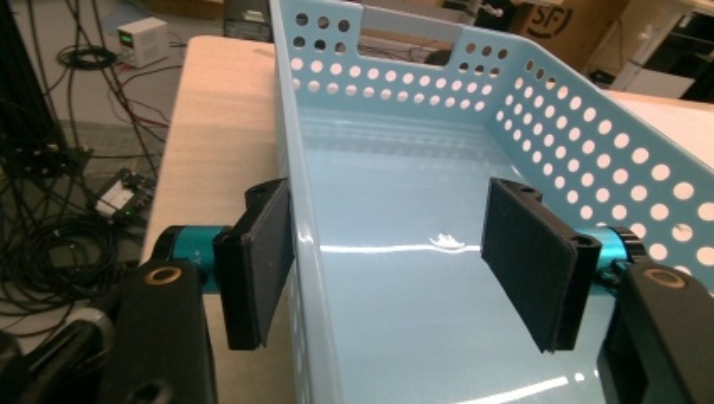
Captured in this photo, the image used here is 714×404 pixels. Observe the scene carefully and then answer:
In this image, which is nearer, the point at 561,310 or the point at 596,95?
the point at 561,310

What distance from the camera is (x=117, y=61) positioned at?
158.9 centimetres

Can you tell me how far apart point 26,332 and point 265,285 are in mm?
1026

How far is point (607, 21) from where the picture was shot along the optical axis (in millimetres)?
2306

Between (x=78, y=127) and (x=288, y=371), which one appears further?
(x=78, y=127)

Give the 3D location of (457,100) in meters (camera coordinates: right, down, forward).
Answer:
(0.091, -0.092, 0.331)

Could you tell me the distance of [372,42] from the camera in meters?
2.42

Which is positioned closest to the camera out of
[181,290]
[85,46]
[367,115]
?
[181,290]

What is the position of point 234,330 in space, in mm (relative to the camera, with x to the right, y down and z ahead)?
(-25, 27, 75)

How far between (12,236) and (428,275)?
42.99 inches

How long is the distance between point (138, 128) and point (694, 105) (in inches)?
60.52

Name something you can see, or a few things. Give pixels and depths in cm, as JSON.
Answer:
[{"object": "blue basket", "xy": [404, 169], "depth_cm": 27.9}]

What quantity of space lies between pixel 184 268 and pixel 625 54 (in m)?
2.98

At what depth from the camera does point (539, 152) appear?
0.29 meters

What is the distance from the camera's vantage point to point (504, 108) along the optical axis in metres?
0.33

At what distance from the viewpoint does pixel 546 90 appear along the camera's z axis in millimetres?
286

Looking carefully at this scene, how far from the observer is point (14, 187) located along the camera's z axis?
87.2 cm

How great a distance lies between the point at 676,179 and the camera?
0.20m
